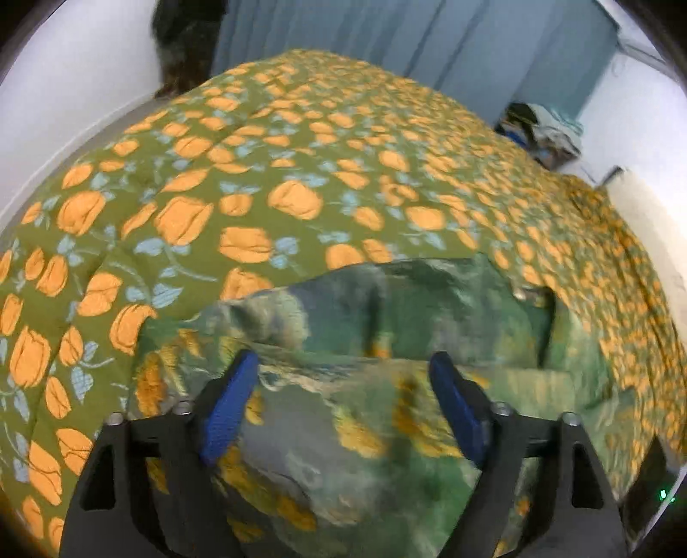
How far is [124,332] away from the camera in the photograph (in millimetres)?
127

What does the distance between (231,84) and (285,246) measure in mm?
432

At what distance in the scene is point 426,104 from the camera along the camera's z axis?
0.782 m

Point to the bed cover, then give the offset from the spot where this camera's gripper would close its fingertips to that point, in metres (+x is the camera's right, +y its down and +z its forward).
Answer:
(257, 193), offset (-0.078, -0.121, 0.104)

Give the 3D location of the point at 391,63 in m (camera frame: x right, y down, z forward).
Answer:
(0.379, -1.588, 1.389)

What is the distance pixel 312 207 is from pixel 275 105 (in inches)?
11.62

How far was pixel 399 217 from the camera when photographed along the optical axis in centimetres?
28.0

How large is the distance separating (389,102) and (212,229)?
0.672 metres

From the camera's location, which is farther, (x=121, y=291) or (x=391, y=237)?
(x=391, y=237)

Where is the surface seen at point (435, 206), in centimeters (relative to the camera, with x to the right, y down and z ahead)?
(12.8, -10.3, 32.4)

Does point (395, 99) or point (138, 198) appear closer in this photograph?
point (138, 198)

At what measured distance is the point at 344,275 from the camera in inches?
6.75

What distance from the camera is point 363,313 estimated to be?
6.52 inches

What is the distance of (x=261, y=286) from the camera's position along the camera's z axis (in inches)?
7.09

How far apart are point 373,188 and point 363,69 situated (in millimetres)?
976

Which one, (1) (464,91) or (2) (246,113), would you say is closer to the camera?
(2) (246,113)

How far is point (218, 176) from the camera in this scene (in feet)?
0.770

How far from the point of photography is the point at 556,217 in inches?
24.31

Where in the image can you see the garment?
(386,429)
